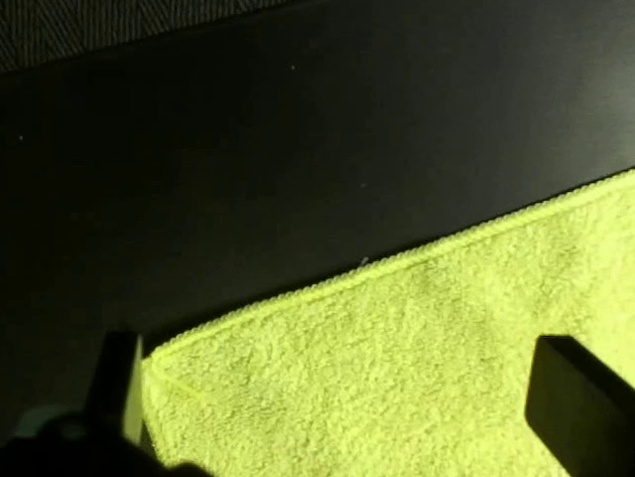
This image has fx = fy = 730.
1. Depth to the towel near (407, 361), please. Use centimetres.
28.8 centimetres
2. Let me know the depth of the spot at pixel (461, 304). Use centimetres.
28.4 centimetres
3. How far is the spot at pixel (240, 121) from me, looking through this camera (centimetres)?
25.3 centimetres
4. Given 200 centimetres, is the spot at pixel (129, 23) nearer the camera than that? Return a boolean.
true
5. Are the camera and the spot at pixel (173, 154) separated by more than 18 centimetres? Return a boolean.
true
